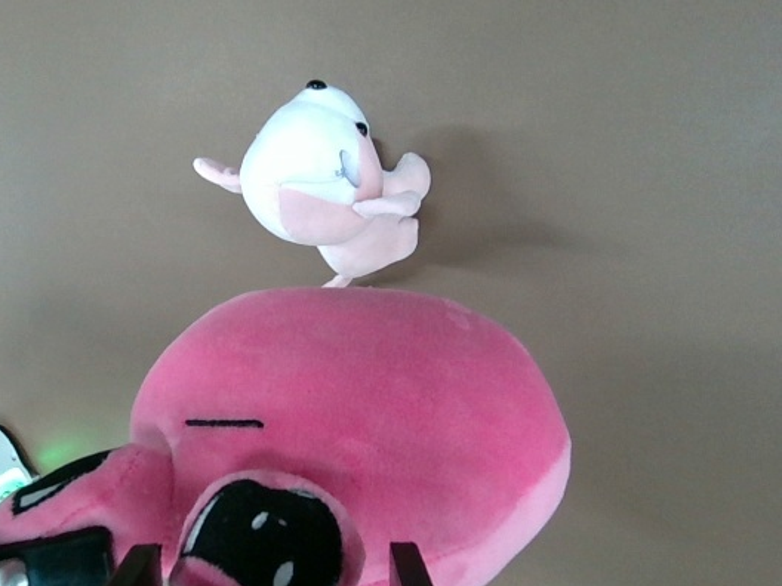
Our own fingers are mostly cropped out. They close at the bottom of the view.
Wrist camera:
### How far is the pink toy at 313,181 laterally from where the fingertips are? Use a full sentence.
The left-right offset of the pink toy at 313,181 with respect to the end effector is 1.4 cm right.

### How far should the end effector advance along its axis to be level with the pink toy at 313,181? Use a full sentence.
The approach depth from the fingertips to the pink toy at 313,181 is about 23.6 cm.

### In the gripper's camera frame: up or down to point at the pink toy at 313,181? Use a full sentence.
For the jaws to point directly at the pink toy at 313,181, the camera frame direction is up.

